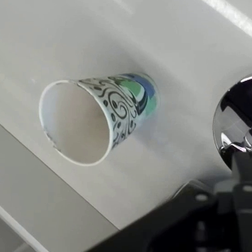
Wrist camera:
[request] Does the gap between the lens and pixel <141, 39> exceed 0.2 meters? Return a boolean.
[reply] True
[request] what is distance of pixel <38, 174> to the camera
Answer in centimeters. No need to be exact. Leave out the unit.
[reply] 57
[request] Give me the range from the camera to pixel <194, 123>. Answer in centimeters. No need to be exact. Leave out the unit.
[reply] 39
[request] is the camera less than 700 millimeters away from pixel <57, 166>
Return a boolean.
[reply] True
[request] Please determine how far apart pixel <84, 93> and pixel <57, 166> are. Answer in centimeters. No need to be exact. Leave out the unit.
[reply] 24
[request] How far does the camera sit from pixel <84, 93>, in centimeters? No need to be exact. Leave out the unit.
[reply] 36
